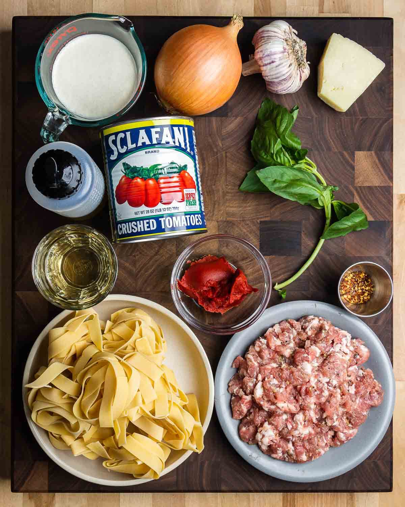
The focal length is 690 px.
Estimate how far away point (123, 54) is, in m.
0.73
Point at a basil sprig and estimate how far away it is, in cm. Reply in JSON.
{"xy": [295, 177], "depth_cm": 75.0}
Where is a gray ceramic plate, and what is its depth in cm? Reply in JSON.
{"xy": [333, 455], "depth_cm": 78.5}
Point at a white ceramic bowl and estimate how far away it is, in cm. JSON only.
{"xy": [176, 359], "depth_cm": 77.8}
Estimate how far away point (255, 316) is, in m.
0.77
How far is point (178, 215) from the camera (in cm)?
70.5
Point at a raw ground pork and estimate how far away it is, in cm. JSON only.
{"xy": [302, 390], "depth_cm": 77.0}
